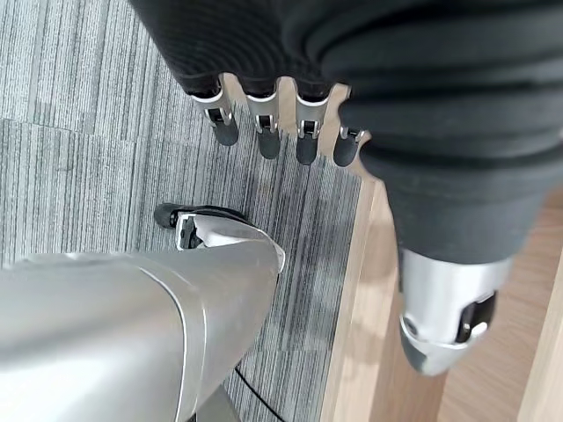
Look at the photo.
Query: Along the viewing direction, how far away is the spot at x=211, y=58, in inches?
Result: About 3.0 in.
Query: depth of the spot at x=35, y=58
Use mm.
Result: About 489 mm.
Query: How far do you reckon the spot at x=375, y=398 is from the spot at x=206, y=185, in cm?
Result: About 67.5 cm.
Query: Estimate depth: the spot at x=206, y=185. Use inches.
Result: About 23.3 in.
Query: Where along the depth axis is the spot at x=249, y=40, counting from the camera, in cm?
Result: About 6.5 cm.
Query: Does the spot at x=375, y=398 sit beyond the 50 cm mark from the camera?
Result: Yes.
